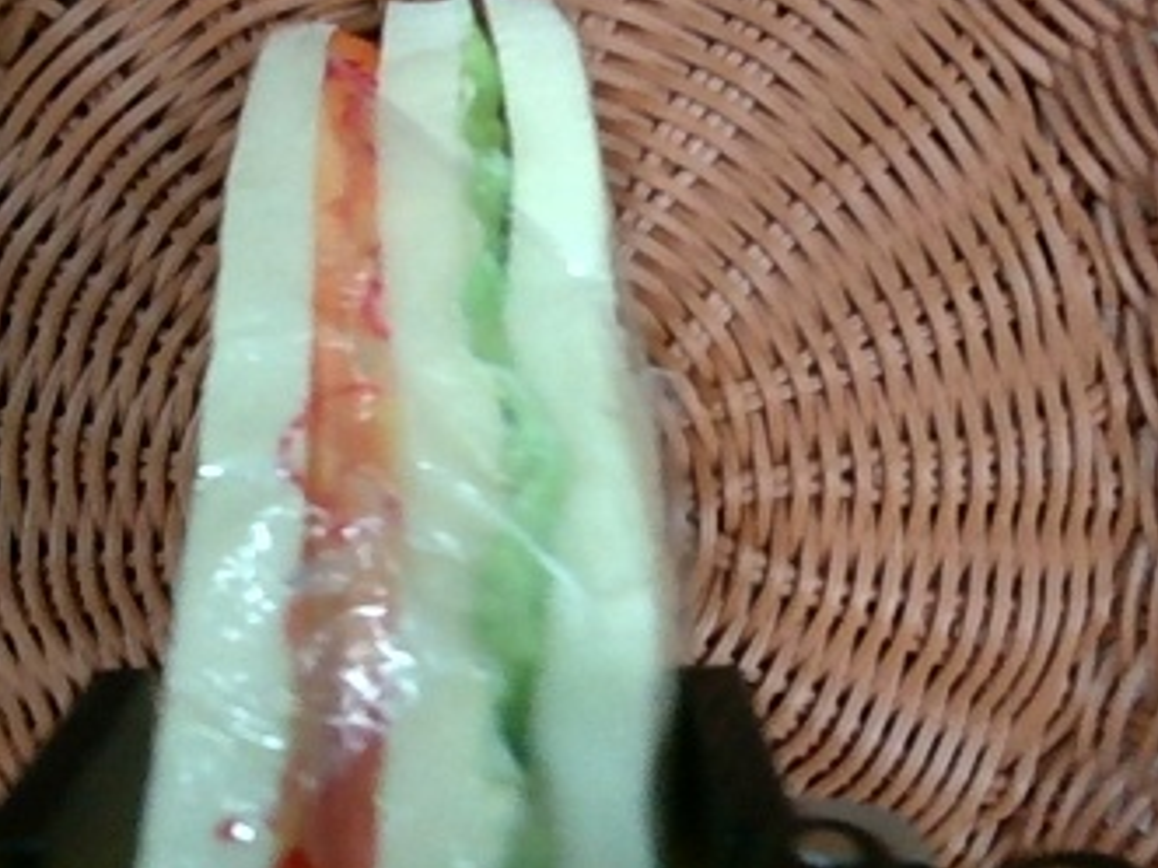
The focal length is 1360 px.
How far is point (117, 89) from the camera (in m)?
0.217
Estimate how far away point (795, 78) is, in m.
0.216
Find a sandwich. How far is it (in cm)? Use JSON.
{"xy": [411, 456], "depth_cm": 15.3}
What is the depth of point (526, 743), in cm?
14.4
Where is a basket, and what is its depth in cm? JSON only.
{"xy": [1040, 285], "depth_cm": 21.8}
